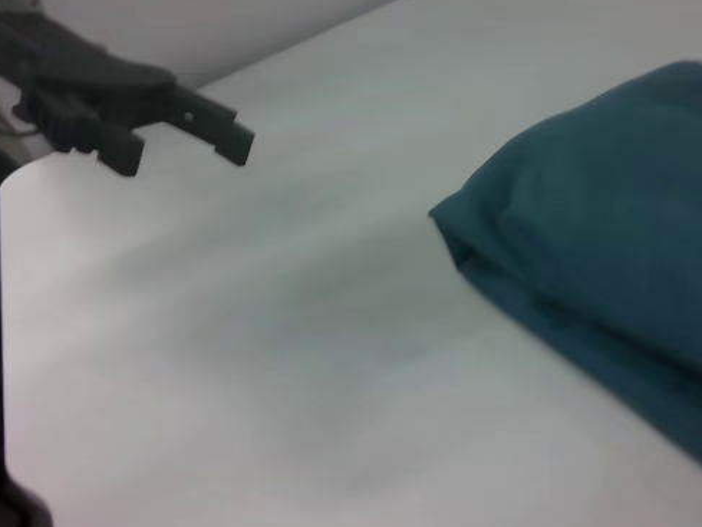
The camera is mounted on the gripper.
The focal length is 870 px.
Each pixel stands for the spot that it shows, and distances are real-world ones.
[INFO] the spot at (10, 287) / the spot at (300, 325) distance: 25.9 cm.
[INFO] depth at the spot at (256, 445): 44.3 cm.
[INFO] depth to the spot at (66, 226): 69.0 cm.
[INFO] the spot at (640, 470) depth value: 36.1 cm.
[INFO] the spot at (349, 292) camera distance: 51.3 cm.
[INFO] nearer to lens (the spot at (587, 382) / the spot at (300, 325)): The spot at (587, 382).
